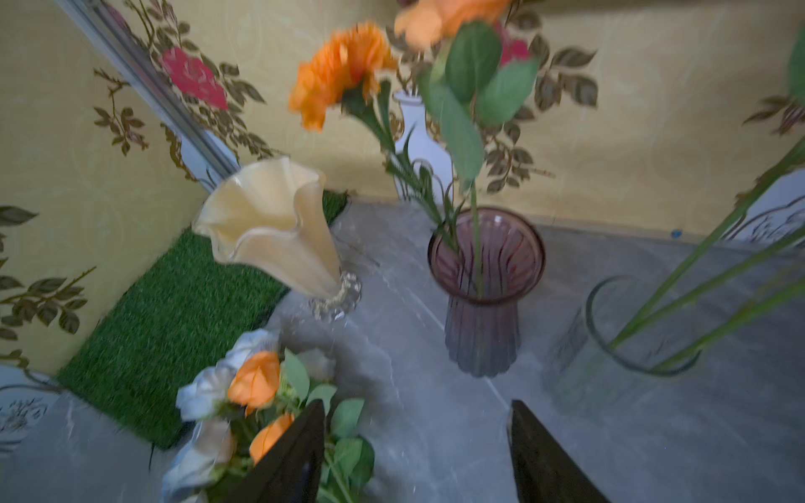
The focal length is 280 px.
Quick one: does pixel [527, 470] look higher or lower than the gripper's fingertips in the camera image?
Lower.
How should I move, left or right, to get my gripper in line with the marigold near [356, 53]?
Left.
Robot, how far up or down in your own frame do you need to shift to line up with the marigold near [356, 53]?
Up by 11.2 centimetres.
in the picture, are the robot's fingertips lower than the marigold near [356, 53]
Yes.
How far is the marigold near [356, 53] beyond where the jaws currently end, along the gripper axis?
~13.9 centimetres.
